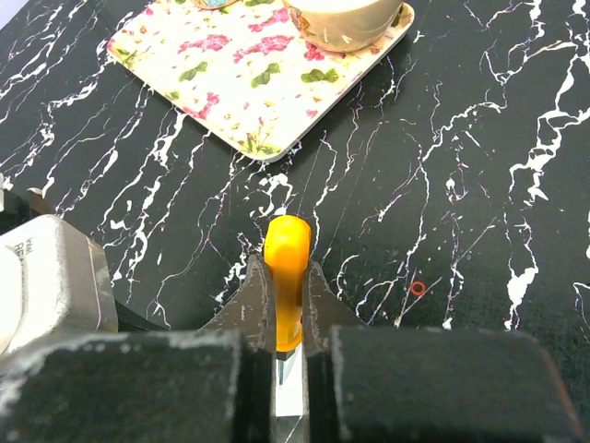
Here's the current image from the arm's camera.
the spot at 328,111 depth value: 31.7 cm
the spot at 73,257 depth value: 10.6 cm
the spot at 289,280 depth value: 12.7 cm
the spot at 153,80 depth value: 39.3 cm
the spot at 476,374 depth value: 3.2 cm
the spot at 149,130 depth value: 36.6 cm
